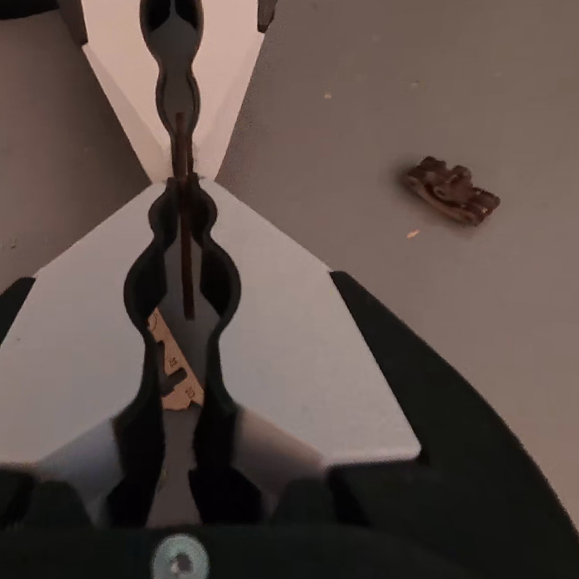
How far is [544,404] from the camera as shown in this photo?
18.0 cm

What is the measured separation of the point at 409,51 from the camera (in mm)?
234

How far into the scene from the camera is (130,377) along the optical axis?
0.243 ft

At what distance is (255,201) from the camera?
0.22 m

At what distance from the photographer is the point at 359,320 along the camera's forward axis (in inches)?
3.58

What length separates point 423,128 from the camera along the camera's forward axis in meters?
0.22

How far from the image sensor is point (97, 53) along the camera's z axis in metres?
0.14

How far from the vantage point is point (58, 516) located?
0.06 meters

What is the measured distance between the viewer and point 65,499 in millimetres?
59
